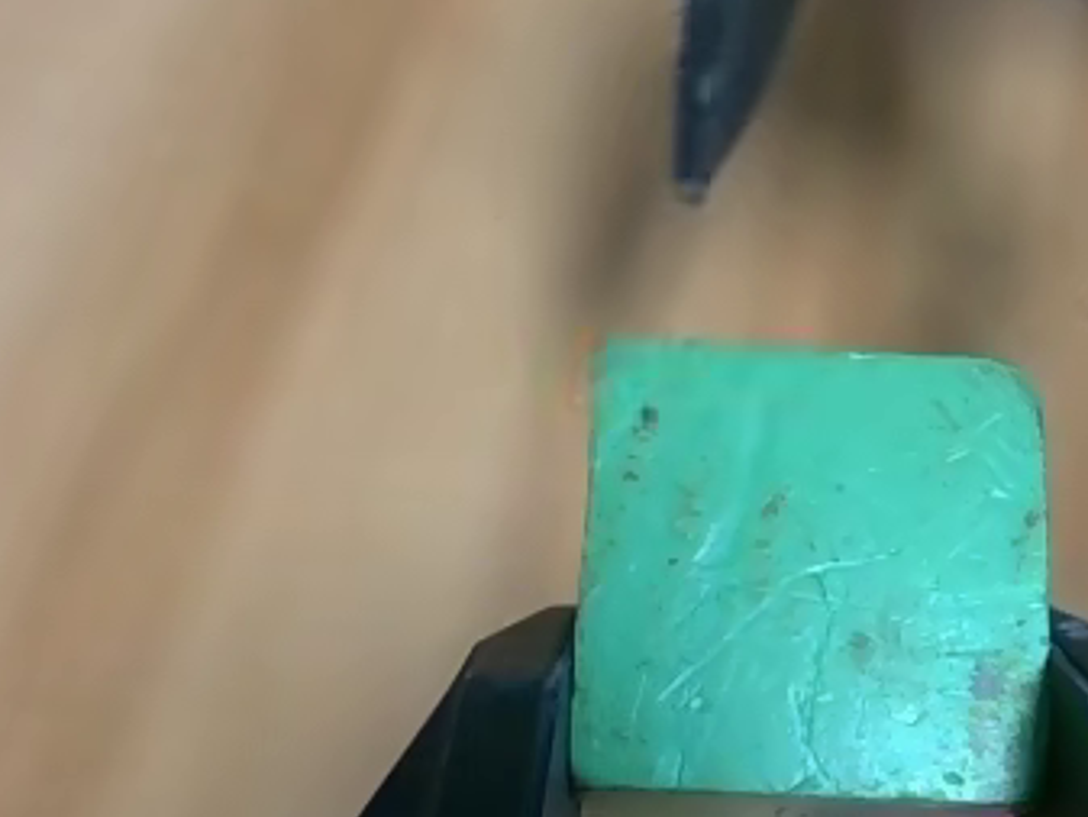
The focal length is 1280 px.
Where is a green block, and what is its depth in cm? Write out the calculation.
Position in the image: (805, 566)
Opposite edges: (580, 580), (1047, 608)
Apparent size = sqrt((1047 - 580)^2 + (608 - 580)^2) = 468 px
Actual size ≈ 3.9 cm
Distance = focal length * actual size / apparent size = 1280 * 3.9 / 468 = 10.7 cm
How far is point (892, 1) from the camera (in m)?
0.351
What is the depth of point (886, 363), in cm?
11.3
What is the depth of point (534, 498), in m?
0.278
